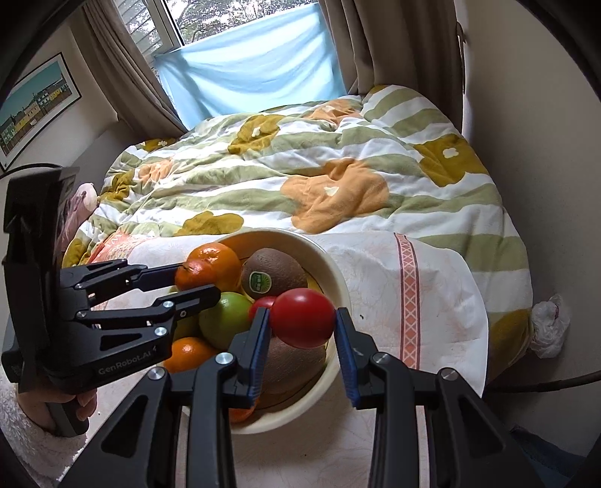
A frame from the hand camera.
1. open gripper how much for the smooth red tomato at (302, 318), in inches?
1.3 in.
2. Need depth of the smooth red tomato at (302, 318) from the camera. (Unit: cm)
10.3 cm.
